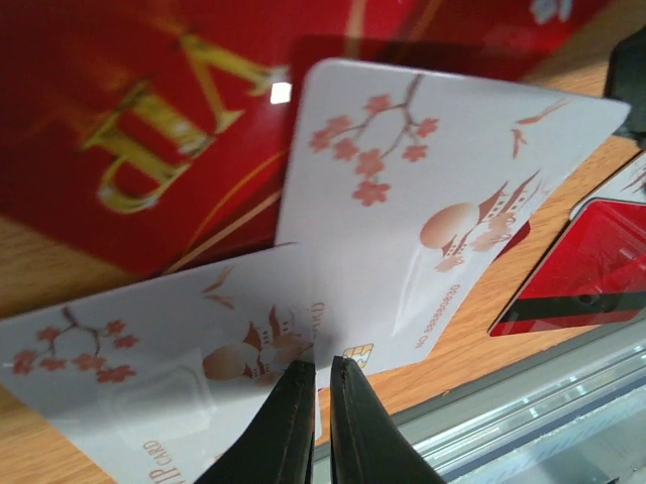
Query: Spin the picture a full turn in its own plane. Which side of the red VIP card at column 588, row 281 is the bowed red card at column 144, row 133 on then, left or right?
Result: Left
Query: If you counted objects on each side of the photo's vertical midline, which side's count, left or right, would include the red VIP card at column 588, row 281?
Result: Right
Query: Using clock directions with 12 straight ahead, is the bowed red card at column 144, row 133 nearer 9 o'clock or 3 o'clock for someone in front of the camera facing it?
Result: 3 o'clock
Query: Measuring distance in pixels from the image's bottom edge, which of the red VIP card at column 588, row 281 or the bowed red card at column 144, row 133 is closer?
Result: The red VIP card
